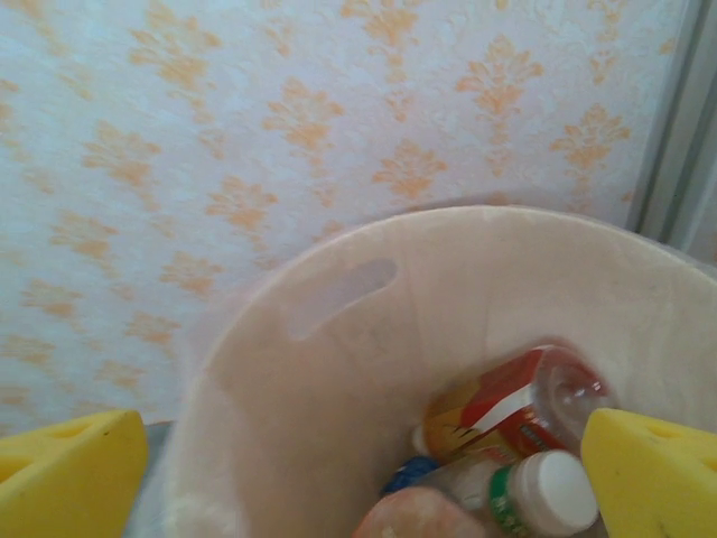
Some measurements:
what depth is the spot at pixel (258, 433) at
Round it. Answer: 26 cm
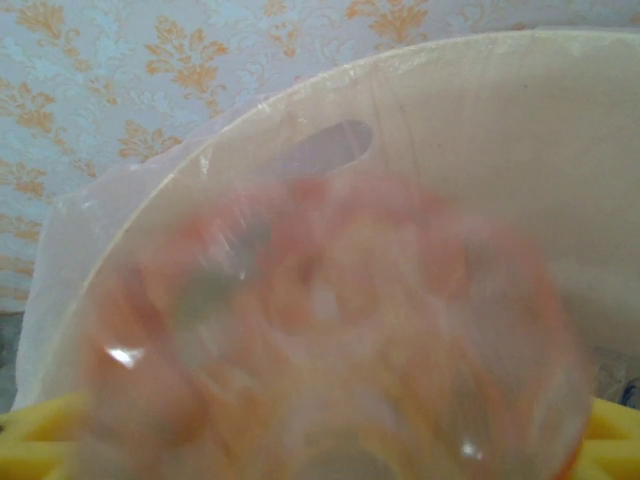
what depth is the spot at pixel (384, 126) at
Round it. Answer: 20 cm
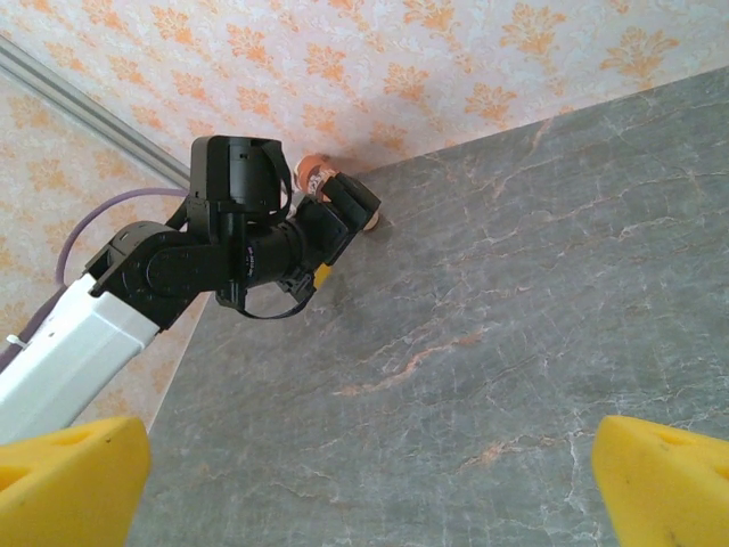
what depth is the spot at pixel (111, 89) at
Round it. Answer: 66 cm
